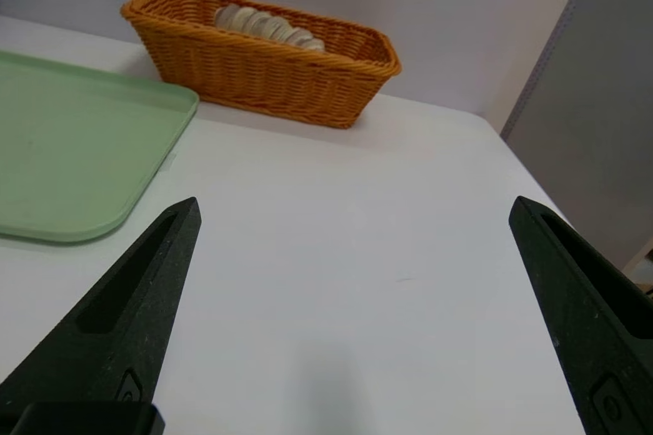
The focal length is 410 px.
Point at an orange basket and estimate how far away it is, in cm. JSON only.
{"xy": [265, 69], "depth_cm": 42.2}
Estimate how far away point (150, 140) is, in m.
0.370
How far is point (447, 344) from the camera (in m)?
0.256
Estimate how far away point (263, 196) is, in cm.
34.3
